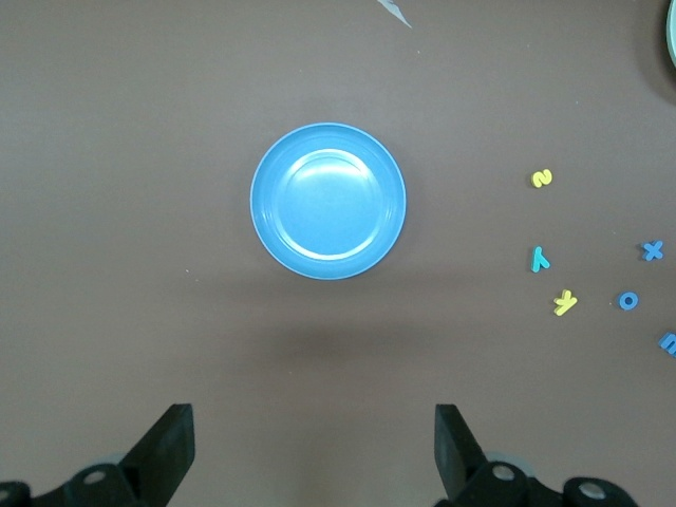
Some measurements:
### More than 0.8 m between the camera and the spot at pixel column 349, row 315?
No

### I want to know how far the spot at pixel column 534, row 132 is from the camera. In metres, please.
Estimated at 0.526 m.

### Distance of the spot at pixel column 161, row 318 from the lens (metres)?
Somewhere near 0.568 m.

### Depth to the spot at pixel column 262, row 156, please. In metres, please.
Depth: 0.532 m.

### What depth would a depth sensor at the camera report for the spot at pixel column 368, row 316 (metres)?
Approximately 0.567 m.

